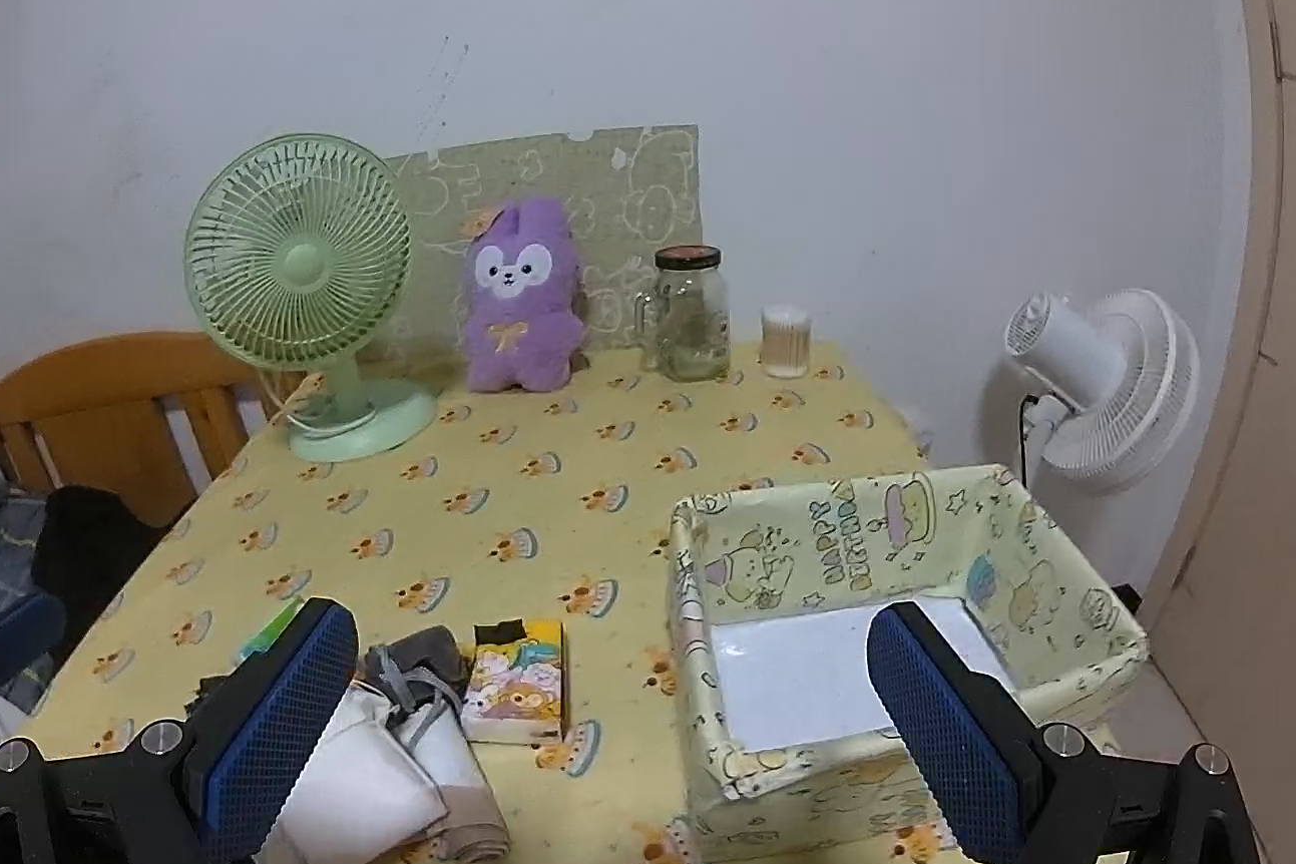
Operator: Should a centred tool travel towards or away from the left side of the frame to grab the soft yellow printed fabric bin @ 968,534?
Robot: away from
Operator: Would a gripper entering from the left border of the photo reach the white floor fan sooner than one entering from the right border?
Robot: no
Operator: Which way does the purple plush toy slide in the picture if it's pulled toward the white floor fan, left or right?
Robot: right
